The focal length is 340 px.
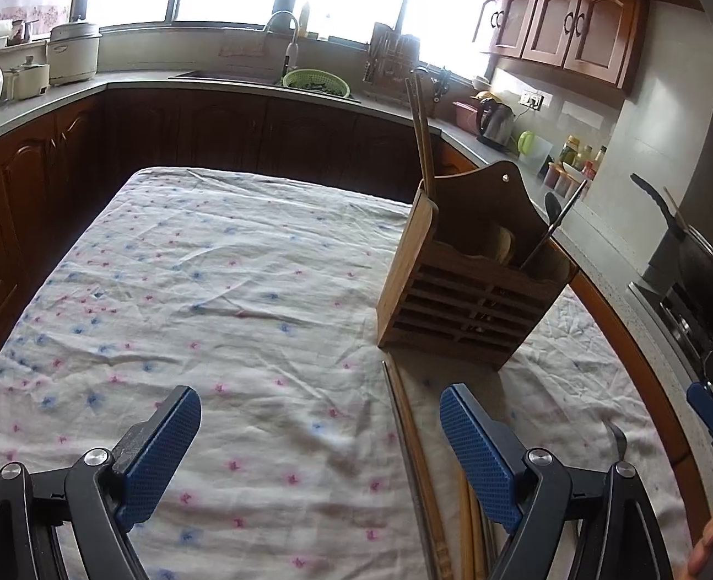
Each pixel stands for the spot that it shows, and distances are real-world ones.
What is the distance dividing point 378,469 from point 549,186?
125.9 centimetres

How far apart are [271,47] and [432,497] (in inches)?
74.14

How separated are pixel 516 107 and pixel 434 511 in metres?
1.98

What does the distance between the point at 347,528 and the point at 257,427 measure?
0.09 m

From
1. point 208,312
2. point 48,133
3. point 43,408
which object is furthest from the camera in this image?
point 48,133

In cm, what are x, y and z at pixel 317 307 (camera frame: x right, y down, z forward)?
(-3.7, 1.7, 32.7)

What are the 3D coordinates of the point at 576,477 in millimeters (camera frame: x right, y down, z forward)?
(59, 48, 65)

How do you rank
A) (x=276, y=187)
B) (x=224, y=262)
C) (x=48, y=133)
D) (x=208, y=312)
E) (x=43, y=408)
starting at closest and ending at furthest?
(x=43, y=408) < (x=208, y=312) < (x=224, y=262) < (x=276, y=187) < (x=48, y=133)

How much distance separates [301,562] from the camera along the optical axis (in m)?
0.15

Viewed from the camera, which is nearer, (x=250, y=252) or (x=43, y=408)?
(x=43, y=408)

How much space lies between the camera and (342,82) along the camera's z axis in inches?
53.98

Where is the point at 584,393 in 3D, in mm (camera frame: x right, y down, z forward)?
(290, 126, 342)

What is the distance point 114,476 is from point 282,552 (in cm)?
14.7

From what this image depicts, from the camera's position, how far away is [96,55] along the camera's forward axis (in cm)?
91.4

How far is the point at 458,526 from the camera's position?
0.19m

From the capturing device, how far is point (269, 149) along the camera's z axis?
1262mm

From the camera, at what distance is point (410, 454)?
23.3 cm

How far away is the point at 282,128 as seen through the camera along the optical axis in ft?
3.97

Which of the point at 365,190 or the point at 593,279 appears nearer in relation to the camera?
the point at 593,279

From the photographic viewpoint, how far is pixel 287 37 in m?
1.37

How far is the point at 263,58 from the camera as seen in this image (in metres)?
1.41

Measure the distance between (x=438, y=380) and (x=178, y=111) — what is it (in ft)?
4.41

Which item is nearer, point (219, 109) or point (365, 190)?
point (219, 109)
